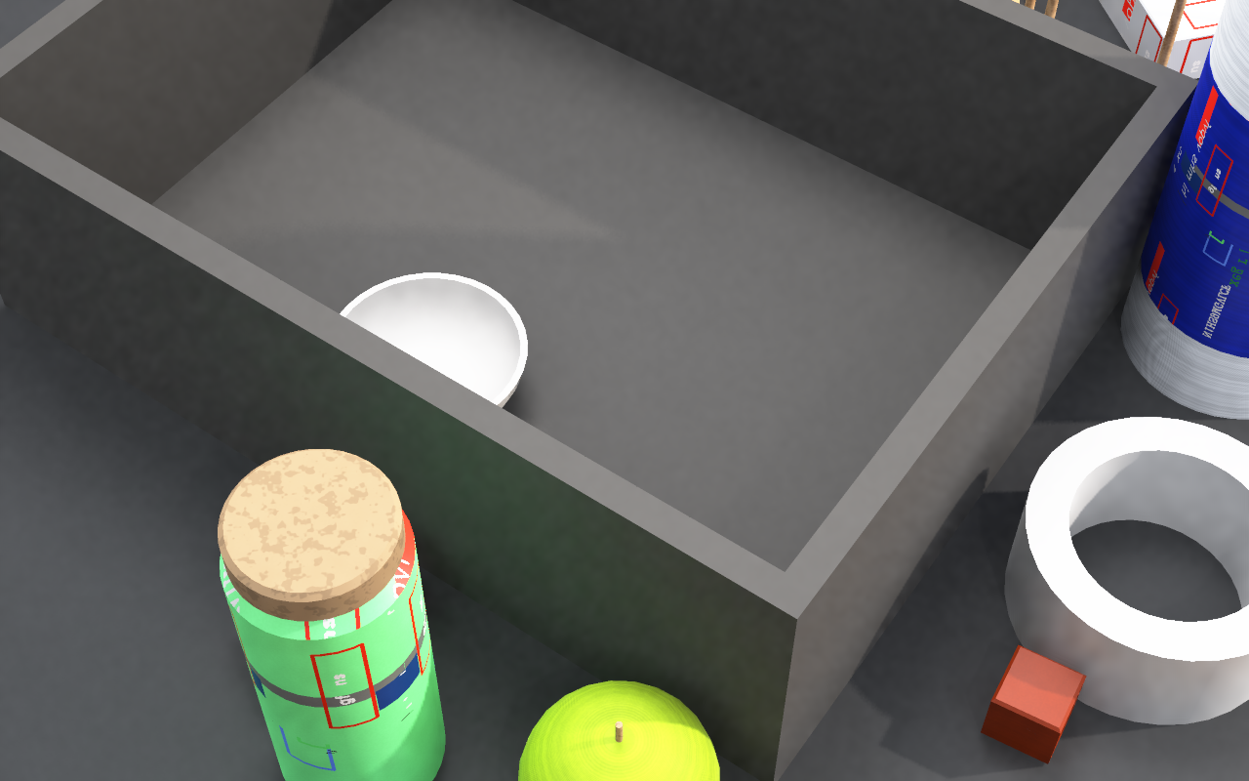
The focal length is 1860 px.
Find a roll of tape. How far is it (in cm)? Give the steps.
Location: (1100, 628)
Opposite edges: (1127, 418), (1127, 719)
Span in pixels = 719 - 418 = 301 px
Actual span: about 11.5 cm
Distance from the camera = focal length * actual span / span in pixels = 1860 * 11.5 / 301 = 71.1 cm
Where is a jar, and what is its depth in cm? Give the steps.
Location: (333, 619)
Opposite edges: (238, 635), (424, 606)
Span in pixels = sqrt((424 - 238)^2 + (635 - 606)^2) = 188 px
Actual span: about 5.9 cm
Distance from the camera = focal length * actual span / span in pixels = 1860 * 5.9 / 188 = 58.4 cm
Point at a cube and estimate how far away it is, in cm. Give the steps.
Location: (1032, 704)
Opposite edges: (1012, 747), (1052, 660)
Span in pixels = sqrt((1052 - 1012)^2 + (747 - 660)^2) = 96 px
Actual span: about 3.5 cm
Distance from the camera = focal length * actual span / span in pixels = 1860 * 3.5 / 96 = 67.8 cm
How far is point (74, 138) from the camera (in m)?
0.788
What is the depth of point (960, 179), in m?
0.833
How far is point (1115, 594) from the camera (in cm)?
73.0
